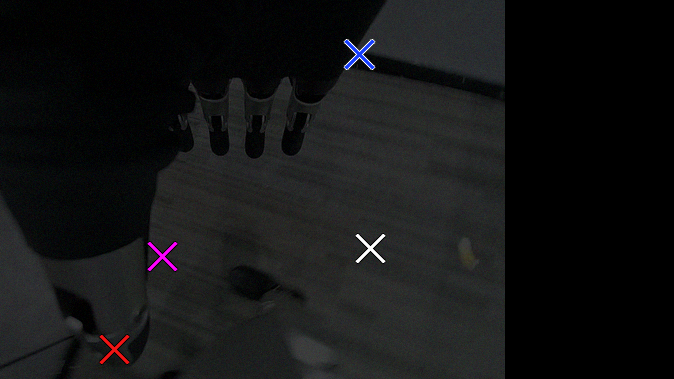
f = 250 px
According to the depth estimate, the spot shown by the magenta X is 64.7cm from the camera.
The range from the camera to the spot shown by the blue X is 65.1cm.
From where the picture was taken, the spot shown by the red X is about 7.0cm away.
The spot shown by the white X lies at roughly 59.4cm from the camera.
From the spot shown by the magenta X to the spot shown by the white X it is 51.4cm.
